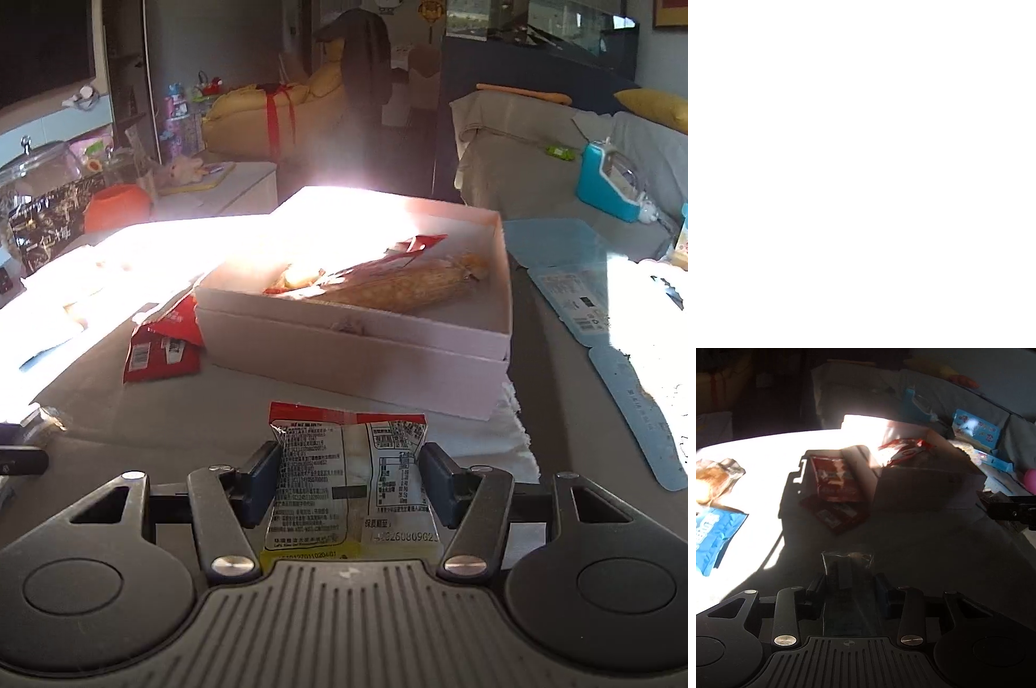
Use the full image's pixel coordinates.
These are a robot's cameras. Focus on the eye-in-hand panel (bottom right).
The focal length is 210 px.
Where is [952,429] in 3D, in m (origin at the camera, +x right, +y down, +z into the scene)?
(0.424, -0.429, 0.925)

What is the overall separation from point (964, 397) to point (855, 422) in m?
1.13

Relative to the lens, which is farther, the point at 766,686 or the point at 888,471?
the point at 888,471

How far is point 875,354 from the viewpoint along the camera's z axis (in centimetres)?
153.6

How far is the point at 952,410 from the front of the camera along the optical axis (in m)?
1.18

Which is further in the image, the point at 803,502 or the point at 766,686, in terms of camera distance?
the point at 803,502

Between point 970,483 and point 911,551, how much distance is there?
0.514ft

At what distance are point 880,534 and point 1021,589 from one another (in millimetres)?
226

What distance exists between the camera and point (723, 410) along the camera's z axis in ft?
4.39

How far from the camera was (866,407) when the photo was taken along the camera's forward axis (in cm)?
115.2

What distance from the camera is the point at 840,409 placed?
4.264 ft

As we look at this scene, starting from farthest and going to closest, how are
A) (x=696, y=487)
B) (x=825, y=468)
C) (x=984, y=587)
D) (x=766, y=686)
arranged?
(x=825, y=468), (x=984, y=587), (x=696, y=487), (x=766, y=686)

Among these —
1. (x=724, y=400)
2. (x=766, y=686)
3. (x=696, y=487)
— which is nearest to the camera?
(x=766, y=686)

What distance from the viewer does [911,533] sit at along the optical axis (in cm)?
27.2

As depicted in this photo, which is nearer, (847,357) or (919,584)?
(919,584)

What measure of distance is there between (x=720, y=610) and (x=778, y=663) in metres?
0.04

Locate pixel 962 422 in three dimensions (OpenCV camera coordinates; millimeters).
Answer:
(521, -504, 981)

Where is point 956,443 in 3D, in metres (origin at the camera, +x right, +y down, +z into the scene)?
(0.377, -0.306, 0.800)

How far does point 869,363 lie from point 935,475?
1855mm

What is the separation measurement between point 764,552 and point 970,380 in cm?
161.3

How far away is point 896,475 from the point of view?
25.6 centimetres

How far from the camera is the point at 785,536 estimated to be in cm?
22.1

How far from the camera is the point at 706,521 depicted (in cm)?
19.1
